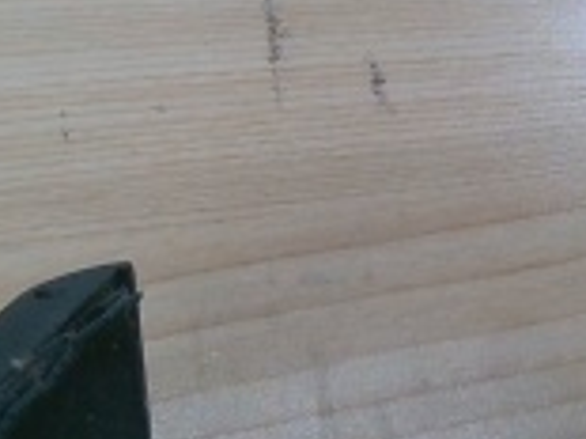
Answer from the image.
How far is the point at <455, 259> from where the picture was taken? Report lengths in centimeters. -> 14.6 centimeters.
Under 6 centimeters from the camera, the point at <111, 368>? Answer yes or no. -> No.
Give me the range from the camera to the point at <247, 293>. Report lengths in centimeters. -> 14.4 centimeters.
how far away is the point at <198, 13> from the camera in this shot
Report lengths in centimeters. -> 19.3 centimeters.
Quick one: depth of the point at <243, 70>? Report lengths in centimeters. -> 18.0 centimeters.
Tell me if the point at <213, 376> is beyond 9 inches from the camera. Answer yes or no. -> No.
